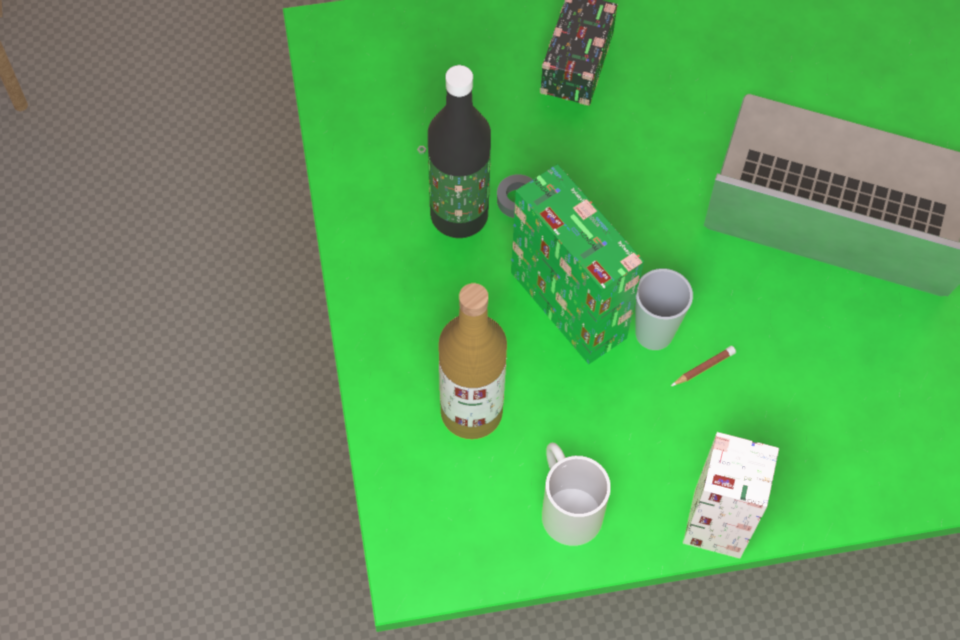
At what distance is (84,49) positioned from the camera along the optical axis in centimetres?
322.5

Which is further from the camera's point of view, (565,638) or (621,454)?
(565,638)

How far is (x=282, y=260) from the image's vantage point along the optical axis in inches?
118.46

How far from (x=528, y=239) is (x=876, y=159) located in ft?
1.687

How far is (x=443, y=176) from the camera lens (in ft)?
6.172

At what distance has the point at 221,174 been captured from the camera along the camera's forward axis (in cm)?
309.4

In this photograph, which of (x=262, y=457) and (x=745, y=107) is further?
(x=262, y=457)

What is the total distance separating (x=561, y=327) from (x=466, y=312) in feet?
1.059

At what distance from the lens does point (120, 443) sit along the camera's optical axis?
9.306ft

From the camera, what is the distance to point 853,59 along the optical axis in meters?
2.139

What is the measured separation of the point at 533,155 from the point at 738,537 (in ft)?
1.950

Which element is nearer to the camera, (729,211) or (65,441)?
(729,211)

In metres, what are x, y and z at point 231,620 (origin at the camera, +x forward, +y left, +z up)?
(2.693, 0.428, -0.517)

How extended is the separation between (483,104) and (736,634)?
1.110 m

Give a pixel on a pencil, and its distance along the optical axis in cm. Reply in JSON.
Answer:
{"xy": [706, 365], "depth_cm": 191.9}

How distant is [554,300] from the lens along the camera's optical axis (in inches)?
74.91

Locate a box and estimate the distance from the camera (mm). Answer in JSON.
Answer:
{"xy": [574, 263], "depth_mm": 1776}

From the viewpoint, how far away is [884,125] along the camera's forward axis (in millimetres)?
2091

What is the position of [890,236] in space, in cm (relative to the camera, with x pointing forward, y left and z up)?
(181.6, -47.7, 9.7)
